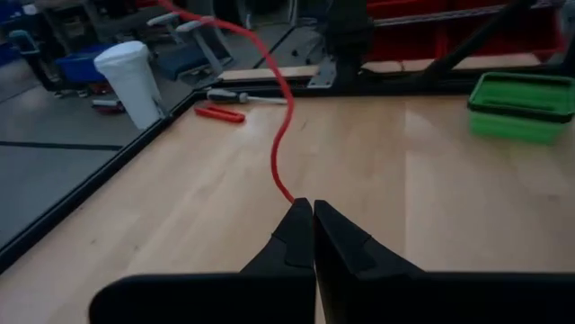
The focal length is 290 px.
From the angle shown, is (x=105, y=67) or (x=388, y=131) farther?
(x=105, y=67)

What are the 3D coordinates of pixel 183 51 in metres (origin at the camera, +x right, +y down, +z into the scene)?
(-0.787, -0.838, 2.152)

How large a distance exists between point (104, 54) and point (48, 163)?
3.207 feet

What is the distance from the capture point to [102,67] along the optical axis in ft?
7.16

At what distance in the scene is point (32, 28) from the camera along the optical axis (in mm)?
3098

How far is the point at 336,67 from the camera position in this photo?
0.57 m

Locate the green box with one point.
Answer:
(522, 107)

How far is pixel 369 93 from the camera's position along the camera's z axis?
22.46 inches

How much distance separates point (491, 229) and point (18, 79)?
6.13 metres

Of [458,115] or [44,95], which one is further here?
[44,95]

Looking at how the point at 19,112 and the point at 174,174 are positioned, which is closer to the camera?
the point at 174,174

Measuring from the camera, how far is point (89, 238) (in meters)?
0.39

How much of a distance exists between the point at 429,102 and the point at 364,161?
20.7cm

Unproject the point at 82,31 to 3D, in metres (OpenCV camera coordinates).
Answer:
(-2.324, -1.485, 3.224)

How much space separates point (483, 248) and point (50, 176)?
2.68 meters

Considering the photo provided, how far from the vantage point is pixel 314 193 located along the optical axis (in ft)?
1.26

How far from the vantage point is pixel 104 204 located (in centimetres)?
44.1

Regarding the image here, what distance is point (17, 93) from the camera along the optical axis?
4022mm
